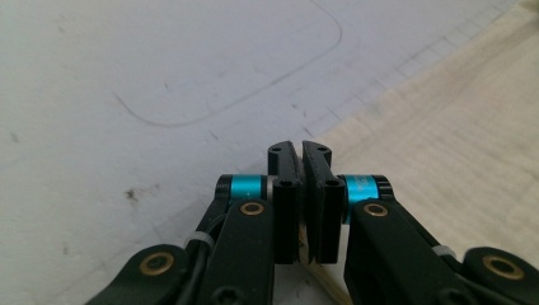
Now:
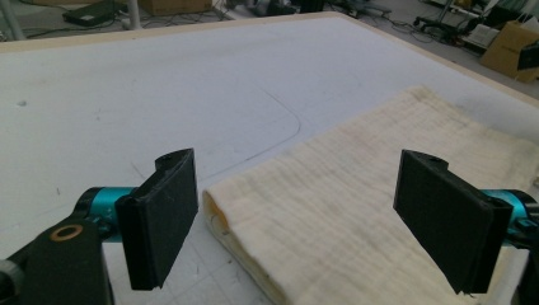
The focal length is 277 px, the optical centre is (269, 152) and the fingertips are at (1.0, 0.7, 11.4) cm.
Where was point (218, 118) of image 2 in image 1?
[229, 26]
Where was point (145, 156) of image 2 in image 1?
[132, 84]
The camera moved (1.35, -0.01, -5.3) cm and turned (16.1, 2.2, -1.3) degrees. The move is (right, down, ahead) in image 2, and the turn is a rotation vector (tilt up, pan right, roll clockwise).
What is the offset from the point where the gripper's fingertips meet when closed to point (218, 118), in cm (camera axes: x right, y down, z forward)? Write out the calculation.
In image 1: (229, 26)
Lens distortion: small
Corrected for the turn = (229, 26) rotated by (-16.1, -2.2, 1.3) degrees = (224, 110)
Disparity in y = 110 − 118 = -8 px, too small to triangulate
Estimated depth ≈ 23.7 cm
Right of the camera = (x − centre x) × depth / focal length = (218 − 269) × 23.7 / 277 = -4.4 cm
Down from the camera = (y − centre y) × depth / focal length = (118 − 152) × 23.7 / 277 = -2.9 cm
From the fingertips = (right, down, depth) − fingertips = (-4.4, -2.9, 23.7) − (1.0, 0.7, 11.4) = (-5.4, -3.6, 12.3) cm
Would the fingertips close on that exact spot? no
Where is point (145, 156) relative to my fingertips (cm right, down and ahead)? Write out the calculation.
In image 1: (132, 84)
Lens distortion: small
Corrected for the turn = (132, 84) rotated by (-16.1, -2.2, 1.3) degrees = (124, 159)
Disparity in x = 124 − 145 = -21 px
Pixels from centre = 124 − 269 = -145 px
Depth = (focal length × move right − pixels from centre × move ahead) / disparity = (277 × 1.35 − (-145) × (-5.3)) / (-21) = (373.95 − 768.5) / (-21) = -394.55 / (-21) = 18.8 cm
Right of the camera = (x − centre x) × depth / focal length = (145 − 269) × 18.8 / 277 = -8.4 cm
Down from the camera = (y − centre y) × depth / focal length = (156 − 152) × 18.8 / 277 = 0.3 cm
From the fingertips = (right, down, depth) − fingertips = (-8.4, 0.3, 18.8) − (1.0, 0.7, 11.4) = (-9.4, -0.4, 7.4) cm
Would the fingertips close on that exact spot? no
